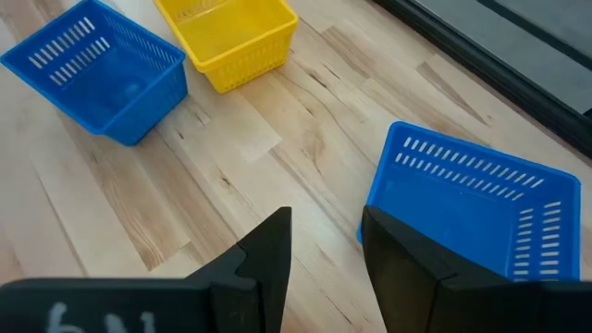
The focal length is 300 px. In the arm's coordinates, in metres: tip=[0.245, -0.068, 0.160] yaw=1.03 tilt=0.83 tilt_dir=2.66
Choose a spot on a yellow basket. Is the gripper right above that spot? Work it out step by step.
Yellow basket: pixel (233, 32)
Spot straight below the gripper: (322, 278)
Offset right in the image: about -0.103 m
Offset up in the image: about 0.293 m
Image right, in the arm's axes = (cos(yaw), sin(yaw)) = (cos(1.03), sin(1.03)) = (0.515, 0.857)
Image up, in the arm's axes = (-sin(yaw), cos(yaw)) = (-0.857, 0.515)
Move = offset right * image right + offset up * image up = -0.103 * (0.515, 0.857) + 0.293 * (-0.857, 0.515) = (-0.304, 0.063) m
Goal = tip + move = (0.245, -0.068) + (-0.304, 0.063) = (-0.059, -0.005) m
Distance to move = sqrt((-0.304)^2 + 0.063^2) = 0.310 m
Lined up (within 0.02 m)? 0.310 >= 0.02, so no
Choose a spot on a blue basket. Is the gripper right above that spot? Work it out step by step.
Blue basket: pixel (97, 64)
Spot straight below the gripper: (322, 278)
Offset right in the image: about -0.269 m
Offset up in the image: about 0.247 m
Image right, in the arm's axes = (cos(yaw), sin(yaw)) = (cos(1.03), sin(1.03)) = (0.515, 0.857)
Image up, in the arm's axes = (-sin(yaw), cos(yaw)) = (-0.857, 0.515)
Move = offset right * image right + offset up * image up = -0.269 * (0.515, 0.857) + 0.247 * (-0.857, 0.515) = (-0.350, -0.103) m
Goal = tip + move = (0.245, -0.068) + (-0.350, -0.103) = (-0.105, -0.171) m
Distance to move = sqrt((-0.350)^2 + (-0.103)^2) = 0.365 m
Lined up (within 0.02 m)? 0.365 >= 0.02, so no
